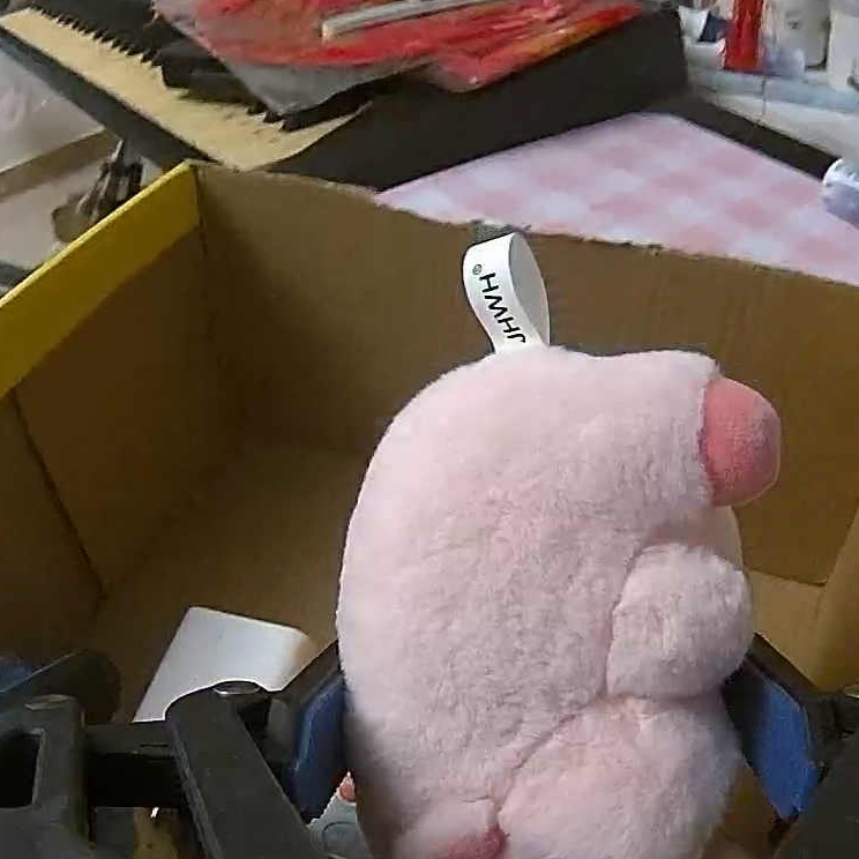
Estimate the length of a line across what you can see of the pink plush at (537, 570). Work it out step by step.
Physical size ≈ 5.7 cm
Edge pixels: (344, 547), (751, 596)
Size in pixels = √((751 − 344)² + (596 − 547)²) = 410 px
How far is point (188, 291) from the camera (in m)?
0.27
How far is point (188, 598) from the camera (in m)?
0.27
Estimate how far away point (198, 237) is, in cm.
27.0
